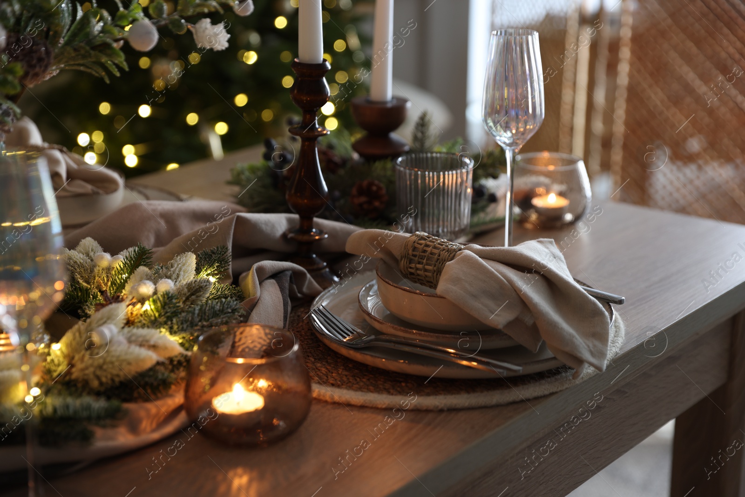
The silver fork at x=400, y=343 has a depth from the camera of 41 inches.
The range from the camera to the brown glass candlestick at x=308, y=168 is 49 inches.
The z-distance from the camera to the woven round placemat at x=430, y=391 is 41 inches.
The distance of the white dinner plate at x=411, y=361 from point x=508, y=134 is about 14 inches.
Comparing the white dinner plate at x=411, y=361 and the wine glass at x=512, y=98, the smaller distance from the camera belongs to the white dinner plate.
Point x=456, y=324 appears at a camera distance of 42 inches.
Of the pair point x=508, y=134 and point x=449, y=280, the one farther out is point x=508, y=134.
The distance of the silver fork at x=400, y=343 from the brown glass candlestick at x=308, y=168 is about 12 inches.
